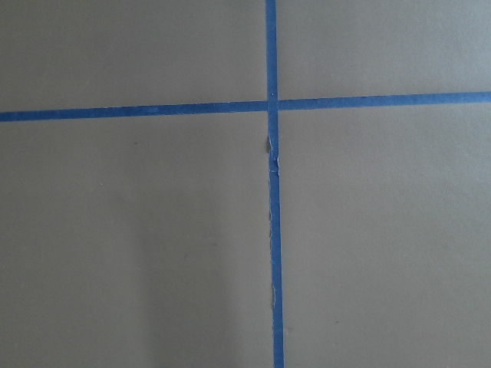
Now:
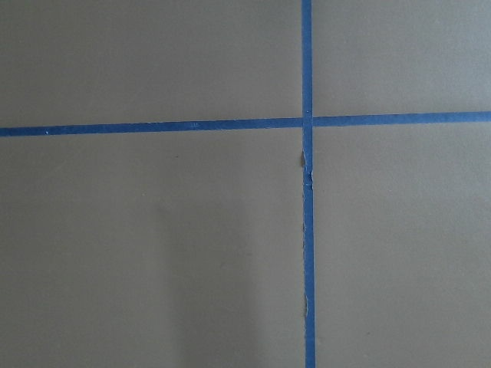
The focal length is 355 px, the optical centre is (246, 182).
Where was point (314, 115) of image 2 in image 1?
[279, 98]
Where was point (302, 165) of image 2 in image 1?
[268, 150]
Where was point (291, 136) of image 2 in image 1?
[256, 121]
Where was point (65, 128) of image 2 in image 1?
[16, 114]
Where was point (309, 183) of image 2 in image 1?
[275, 169]
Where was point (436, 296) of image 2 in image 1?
[405, 282]
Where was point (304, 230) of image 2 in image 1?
[270, 218]
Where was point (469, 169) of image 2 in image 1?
[438, 152]
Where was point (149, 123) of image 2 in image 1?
[105, 108]
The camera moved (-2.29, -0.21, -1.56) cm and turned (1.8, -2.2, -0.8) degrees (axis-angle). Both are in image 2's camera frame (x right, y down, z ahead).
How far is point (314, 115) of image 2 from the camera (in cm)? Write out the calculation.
Match in image 1: (279, 98)
Lens distortion: small
Without the rotation = (279, 98) rotated by (-1.8, 2.2, 0.8) degrees = (294, 110)
Shift in x = 294 - 314 = -20 px
Pixels from centre = 294 - 246 = 48 px
Depth = (focal length * move right - pixels from centre * move ahead) / shift = (355 * (-2.29) - 48 * (-1.56)) / (-20) = (-812.95 - (-74.88)) / (-20) = -738.07 / (-20) = 36.9 cm
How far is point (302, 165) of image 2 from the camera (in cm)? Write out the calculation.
Match in image 1: (268, 150)
Lens distortion: small
Without the rotation = (268, 150) rotated by (-1.8, 2.2, 0.8) degrees = (282, 162)
Shift in x = 282 - 302 = -20 px
Pixels from centre = 282 - 246 = 36 px
Depth = (focal length * move right - pixels from centre * move ahead) / shift = (355 * (-2.29) - 36 * (-1.56)) / (-20) = (-812.95 - (-56.16)) / (-20) = -756.79 / (-20) = 37.8 cm
